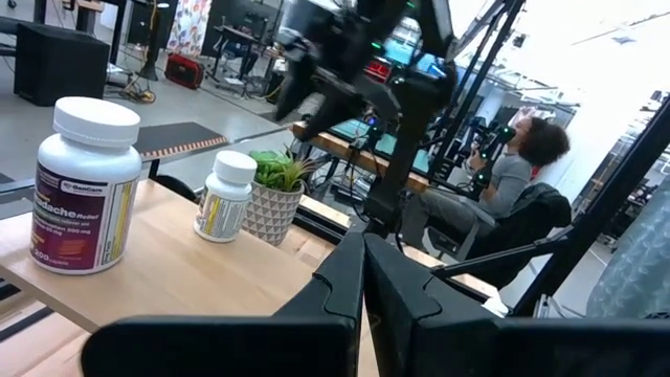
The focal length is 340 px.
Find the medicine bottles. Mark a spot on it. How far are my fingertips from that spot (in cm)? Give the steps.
Where the fingertips would meet: at (368, 250), depth ≈ 11.0 cm
Medicine bottles: at (81, 187), depth ≈ 23.7 cm
Ahead = object depth - fingertip depth = 23.7 - 11.0 = 12.7 cm
Right of the fingertips ≈ -19.1 cm
Down from the fingertips ≈ -2.1 cm
Distance = √(ahead² + right² + down²) = √(12.7² + (-19.1)² + (-2.1)²) = 23.0 cm
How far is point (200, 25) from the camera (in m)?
5.112
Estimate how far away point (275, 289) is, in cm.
35.4
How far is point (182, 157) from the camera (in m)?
2.835
